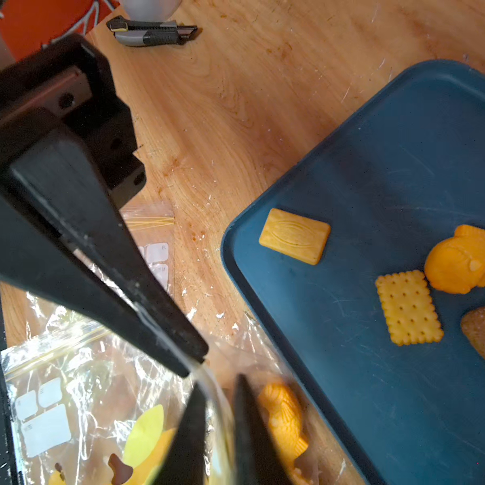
In the gripper's forward direction, the gap from the tips to the cookies seen at (x=283, y=416) measures 69 millimetres.
Along the tool axis, the tray seen at (x=387, y=168) sits beyond the tool tip by 181 millimetres.
Relative to my fingers, the cookies seen at (x=283, y=416) are on my right.
With respect to the gripper tips, the lateral displacement of the tray seen at (x=387, y=168) is 147 millimetres to the right.
Viewed through the wrist-mounted camera, the cookies seen at (x=283, y=416) are displaced vertically from the gripper's boresight by 123 millimetres down.
Looking through the wrist camera, the vertical separation between the gripper's forward line and the tray seen at (x=387, y=168) is 30 millimetres up.
